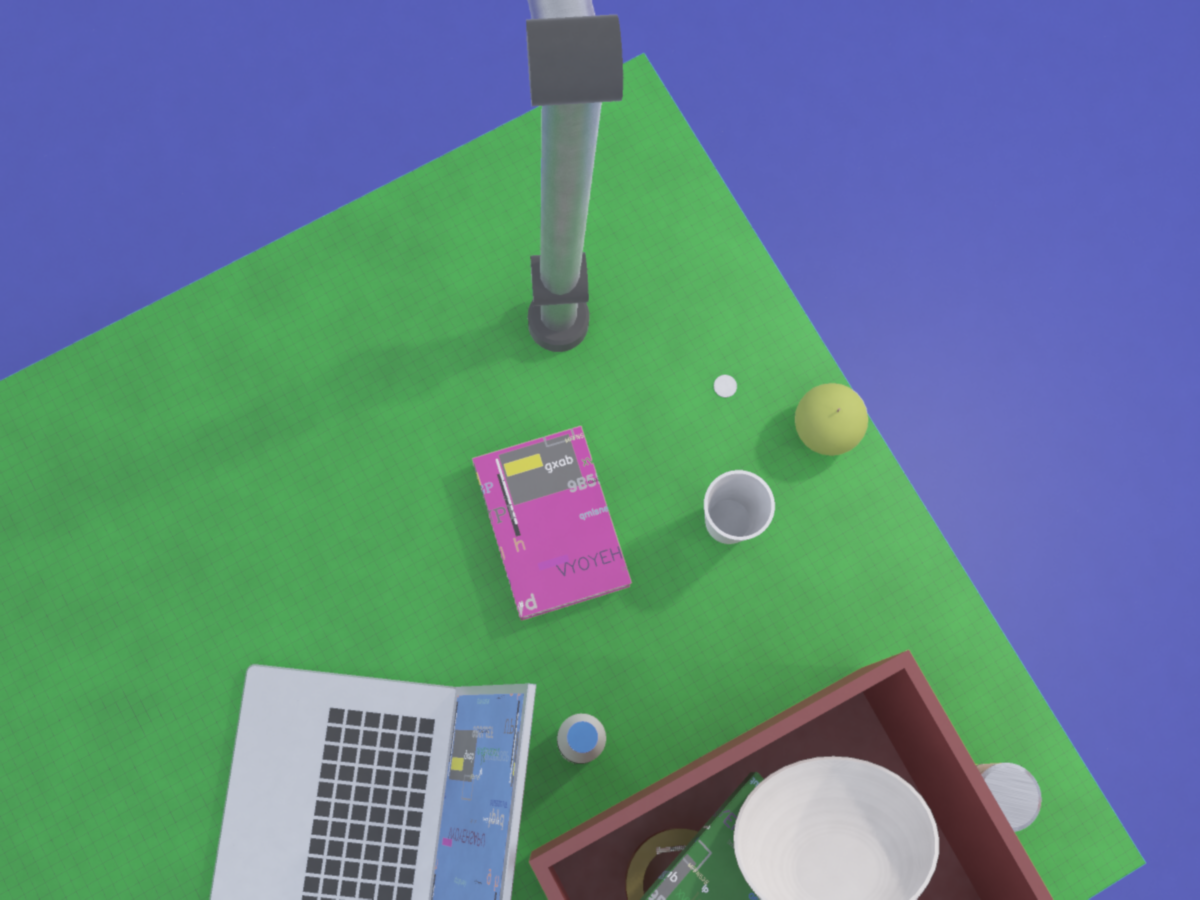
Let me know the depth of the bowl seen at column 836, row 834.
1.4 metres
Compared with the point at column 306, row 309, is the bottle seen at column 581, row 738 farther from the camera?
Nope
Report the depth value at the coin seen at column 725, row 386.
1.7 metres
Distance, the bowl seen at column 836, row 834 to the coin seen at column 725, row 386?
0.5 metres
What's the camera depth reading for the cup seen at column 738, row 507?
1.6 metres
